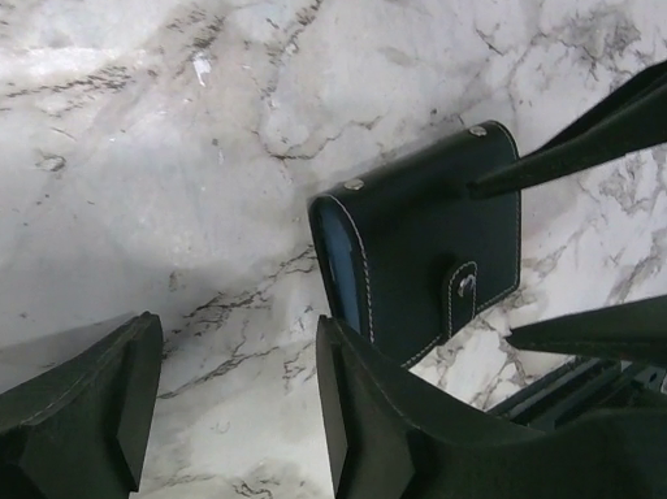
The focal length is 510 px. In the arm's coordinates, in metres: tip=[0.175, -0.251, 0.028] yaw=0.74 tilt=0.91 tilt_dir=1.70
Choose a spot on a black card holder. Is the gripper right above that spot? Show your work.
Black card holder: at (418, 255)
Where the gripper would land: (202, 315)
Offset right in the picture: about 0.078 m
Offset up in the picture: about 0.016 m
Picture right, in the arm's axes = (cos(yaw), sin(yaw)) = (cos(0.74), sin(0.74)) = (0.738, 0.674)
Picture up, in the arm's axes = (-sin(yaw), cos(yaw)) = (-0.674, 0.738)
Move = offset right * picture right + offset up * picture up = 0.078 * (0.738, 0.674) + 0.016 * (-0.674, 0.738) = (0.047, 0.064) m
Target = tip + move = (0.175, -0.251) + (0.047, 0.064) = (0.222, -0.187) m
Length of the move = sqrt(0.047^2 + 0.064^2) = 0.079 m
Lined up (within 0.02 m)? 0.079 >= 0.02, so no
